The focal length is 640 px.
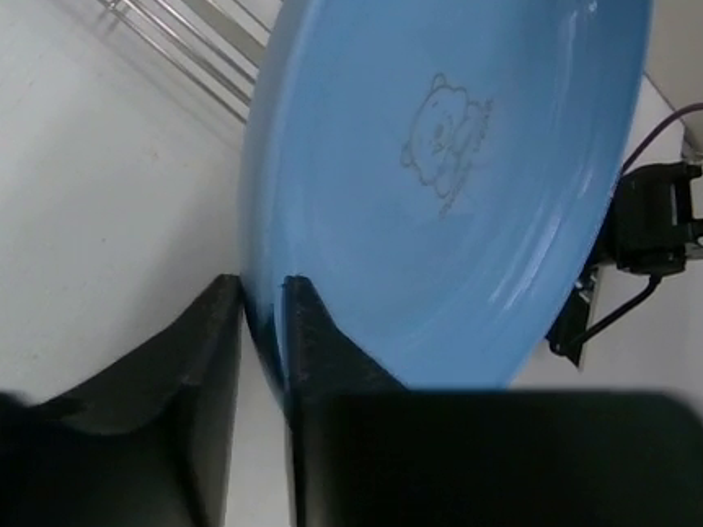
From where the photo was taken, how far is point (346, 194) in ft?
0.592

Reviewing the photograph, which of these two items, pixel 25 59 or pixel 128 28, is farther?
pixel 128 28

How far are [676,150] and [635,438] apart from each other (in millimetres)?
904

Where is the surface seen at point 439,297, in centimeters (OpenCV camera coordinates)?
(3.0, 1.2, 23.0)

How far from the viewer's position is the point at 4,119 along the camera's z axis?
0.339 m

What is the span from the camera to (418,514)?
0.101 ft

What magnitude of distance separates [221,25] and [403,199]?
0.590ft

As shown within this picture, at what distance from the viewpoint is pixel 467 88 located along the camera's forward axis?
206mm

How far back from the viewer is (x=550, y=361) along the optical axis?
2.039 ft

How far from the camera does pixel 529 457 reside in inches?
1.30

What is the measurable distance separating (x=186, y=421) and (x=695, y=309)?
33.65 inches

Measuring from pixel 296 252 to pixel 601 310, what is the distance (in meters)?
0.587

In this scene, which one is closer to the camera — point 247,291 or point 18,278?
point 247,291

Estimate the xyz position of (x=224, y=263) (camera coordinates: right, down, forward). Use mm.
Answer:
(-84, 0, 418)

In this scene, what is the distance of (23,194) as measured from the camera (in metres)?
0.342

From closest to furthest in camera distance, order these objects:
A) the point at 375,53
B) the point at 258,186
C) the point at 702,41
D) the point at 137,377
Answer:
1. the point at 137,377
2. the point at 258,186
3. the point at 375,53
4. the point at 702,41

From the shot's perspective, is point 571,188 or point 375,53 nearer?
point 375,53

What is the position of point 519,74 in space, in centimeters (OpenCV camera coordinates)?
(5.8, -6.6, 22.4)

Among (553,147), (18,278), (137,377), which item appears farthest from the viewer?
(18,278)

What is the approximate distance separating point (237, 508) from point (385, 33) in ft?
1.075

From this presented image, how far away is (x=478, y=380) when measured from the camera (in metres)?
0.236

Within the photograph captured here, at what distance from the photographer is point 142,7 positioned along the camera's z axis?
40.0 centimetres

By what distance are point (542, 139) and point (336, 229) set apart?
10.5cm
